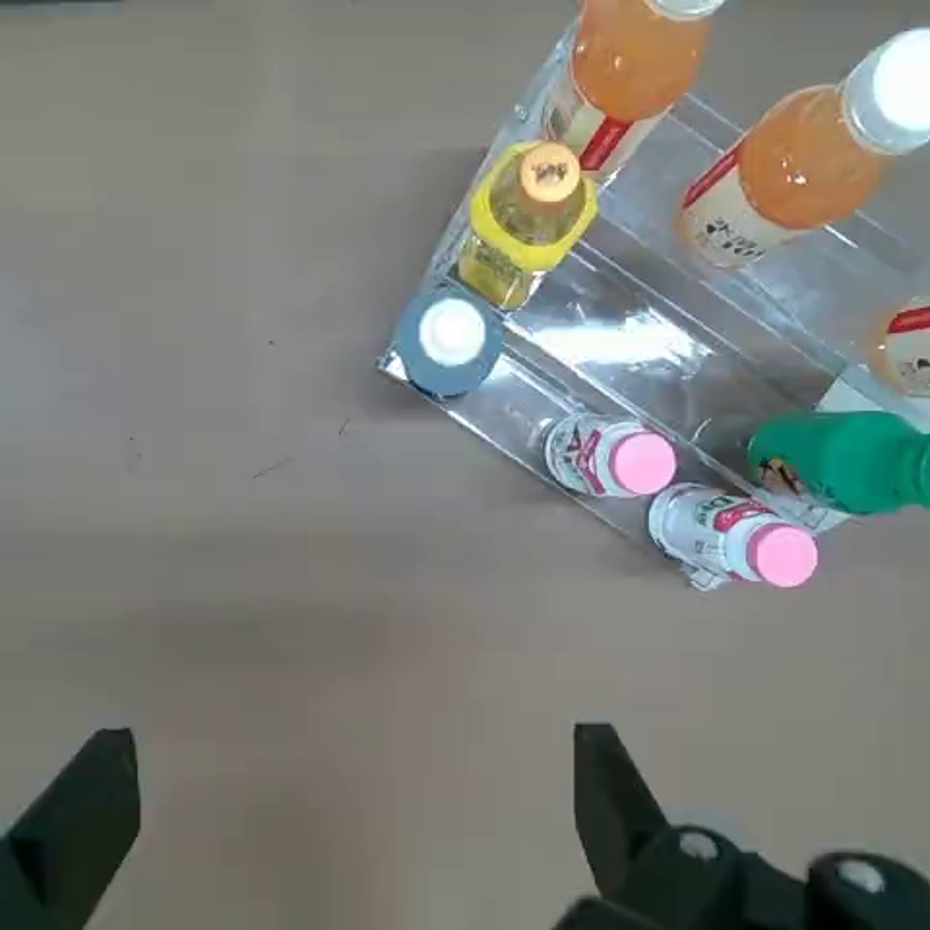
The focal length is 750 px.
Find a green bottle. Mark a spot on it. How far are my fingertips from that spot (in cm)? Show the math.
Where the fingertips would meet: pixel (362, 731), depth ≈ 15.6 cm
Green bottle: pixel (863, 464), depth ≈ 43.5 cm
Forward = object depth - fingertip depth = 43.5 - 15.6 = 27.9 cm
Right of the fingertips ≈ 27.7 cm
Down from the fingertips ≈ -5.7 cm
Distance = √(forward² + right² + down²) = √(27.9² + 27.7² + (-5.7)²) = 39.7 cm
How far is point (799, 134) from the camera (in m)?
0.322
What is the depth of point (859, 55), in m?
0.642
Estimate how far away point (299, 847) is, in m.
0.700
